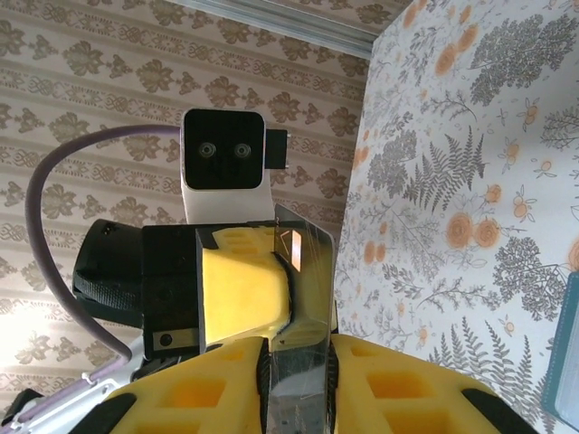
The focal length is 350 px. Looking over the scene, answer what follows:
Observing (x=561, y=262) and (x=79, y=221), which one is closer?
(x=561, y=262)

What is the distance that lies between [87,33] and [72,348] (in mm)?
620

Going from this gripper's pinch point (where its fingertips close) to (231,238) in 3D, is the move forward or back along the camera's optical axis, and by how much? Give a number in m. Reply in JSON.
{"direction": "forward", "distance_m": 0.053}

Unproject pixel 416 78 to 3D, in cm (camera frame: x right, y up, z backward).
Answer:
(19.0, 21.1, -53.6)

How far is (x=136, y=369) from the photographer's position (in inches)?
11.24

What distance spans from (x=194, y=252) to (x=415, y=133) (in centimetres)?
42.6

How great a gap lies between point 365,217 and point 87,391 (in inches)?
18.67

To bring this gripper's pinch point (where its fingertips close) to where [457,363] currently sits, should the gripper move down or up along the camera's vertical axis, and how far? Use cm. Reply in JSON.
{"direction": "down", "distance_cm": 11.3}

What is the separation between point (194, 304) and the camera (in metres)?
0.179

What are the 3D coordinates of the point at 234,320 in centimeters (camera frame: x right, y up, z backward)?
(-1.9, -3.4, -11.4)

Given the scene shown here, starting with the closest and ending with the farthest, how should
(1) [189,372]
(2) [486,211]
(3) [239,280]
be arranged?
(1) [189,372]
(3) [239,280]
(2) [486,211]

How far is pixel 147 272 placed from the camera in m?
0.172

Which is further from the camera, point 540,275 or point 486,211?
point 486,211

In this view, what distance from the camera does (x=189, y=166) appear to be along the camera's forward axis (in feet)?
0.587

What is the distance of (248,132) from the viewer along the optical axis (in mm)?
186

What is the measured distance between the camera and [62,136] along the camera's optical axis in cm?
67.7

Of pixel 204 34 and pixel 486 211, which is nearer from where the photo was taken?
pixel 486 211

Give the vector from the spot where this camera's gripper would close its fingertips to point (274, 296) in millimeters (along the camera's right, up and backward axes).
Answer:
(-6, 12, -13)

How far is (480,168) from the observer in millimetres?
369

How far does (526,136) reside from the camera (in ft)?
1.044

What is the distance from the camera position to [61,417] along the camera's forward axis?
304mm

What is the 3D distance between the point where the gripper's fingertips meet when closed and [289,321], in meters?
0.010

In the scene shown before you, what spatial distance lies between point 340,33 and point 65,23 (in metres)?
0.548

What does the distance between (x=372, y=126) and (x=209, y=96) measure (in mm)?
340

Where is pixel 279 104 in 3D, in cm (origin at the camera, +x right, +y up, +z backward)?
(-2.8, 24.4, -76.6)

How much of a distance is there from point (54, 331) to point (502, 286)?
30.19 inches

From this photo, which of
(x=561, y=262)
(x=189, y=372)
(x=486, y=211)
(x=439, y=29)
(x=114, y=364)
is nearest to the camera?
(x=189, y=372)
